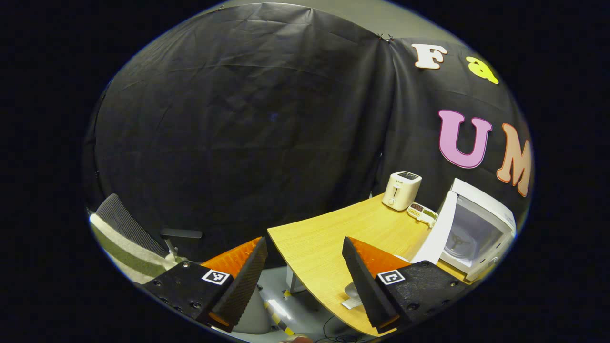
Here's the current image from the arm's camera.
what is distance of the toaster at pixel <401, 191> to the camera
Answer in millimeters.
roughly 577 mm
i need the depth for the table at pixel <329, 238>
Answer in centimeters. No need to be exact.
roughly 42 cm
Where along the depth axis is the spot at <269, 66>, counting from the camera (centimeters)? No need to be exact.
roughly 44 cm
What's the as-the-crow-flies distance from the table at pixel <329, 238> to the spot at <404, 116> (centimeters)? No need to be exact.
roughly 92 cm
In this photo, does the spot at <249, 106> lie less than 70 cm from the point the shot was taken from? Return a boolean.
true
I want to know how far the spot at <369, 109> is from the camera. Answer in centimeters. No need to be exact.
roughly 79 cm
